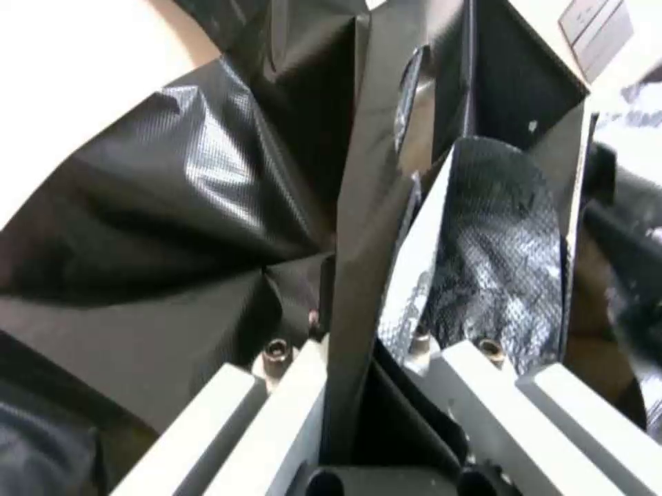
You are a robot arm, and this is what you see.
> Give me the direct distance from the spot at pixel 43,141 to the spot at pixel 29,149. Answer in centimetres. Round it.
2
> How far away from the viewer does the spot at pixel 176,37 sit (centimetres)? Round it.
38
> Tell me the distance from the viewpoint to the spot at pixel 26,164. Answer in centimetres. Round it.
41
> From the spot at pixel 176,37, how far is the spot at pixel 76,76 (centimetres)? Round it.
11
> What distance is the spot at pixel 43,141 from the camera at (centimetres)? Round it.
40
